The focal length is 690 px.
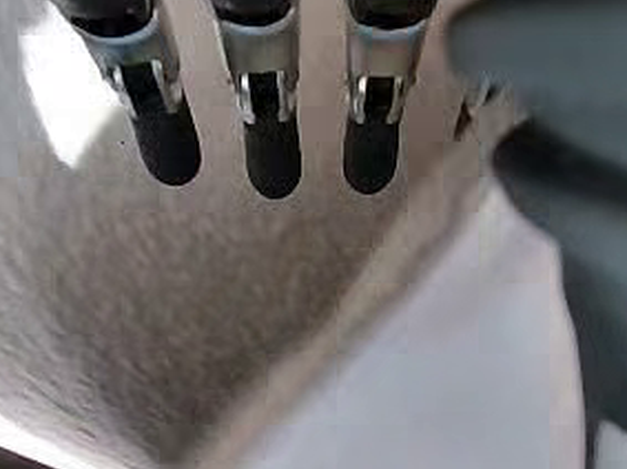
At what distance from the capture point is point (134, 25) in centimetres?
13.4

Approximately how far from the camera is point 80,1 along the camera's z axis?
11.8 centimetres

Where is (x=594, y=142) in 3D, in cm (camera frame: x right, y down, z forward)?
(2.8, -0.9, 7.5)

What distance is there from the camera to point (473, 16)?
0.080 meters

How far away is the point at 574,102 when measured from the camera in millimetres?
73

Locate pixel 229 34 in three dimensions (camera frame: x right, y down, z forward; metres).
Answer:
(-0.016, -0.036, 0.136)

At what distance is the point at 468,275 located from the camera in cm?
16.0

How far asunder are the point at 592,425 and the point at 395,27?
0.079 meters

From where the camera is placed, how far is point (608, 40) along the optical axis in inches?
2.65

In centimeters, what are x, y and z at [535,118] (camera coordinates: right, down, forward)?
(2.4, -1.2, 8.0)

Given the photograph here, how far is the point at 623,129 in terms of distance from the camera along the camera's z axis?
0.234 ft

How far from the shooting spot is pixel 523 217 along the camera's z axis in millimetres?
86

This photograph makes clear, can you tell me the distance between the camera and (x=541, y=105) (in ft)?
0.255
